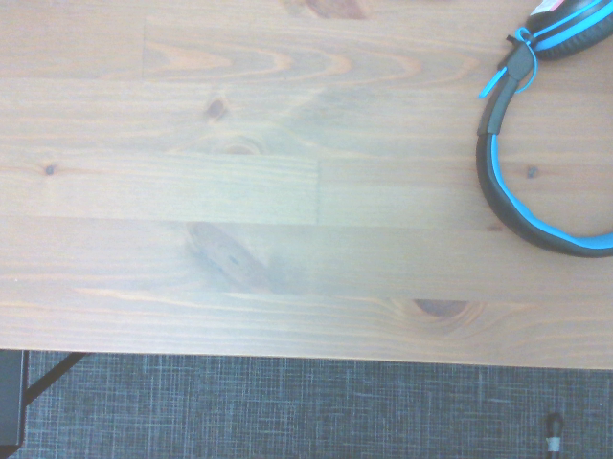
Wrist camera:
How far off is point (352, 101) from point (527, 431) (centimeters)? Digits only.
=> 93.6
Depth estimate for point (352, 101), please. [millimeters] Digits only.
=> 383
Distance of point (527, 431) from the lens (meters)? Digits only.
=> 1.097
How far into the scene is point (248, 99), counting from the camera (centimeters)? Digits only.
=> 38.3
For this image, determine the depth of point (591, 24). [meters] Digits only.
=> 0.349
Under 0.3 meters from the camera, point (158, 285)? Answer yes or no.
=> no
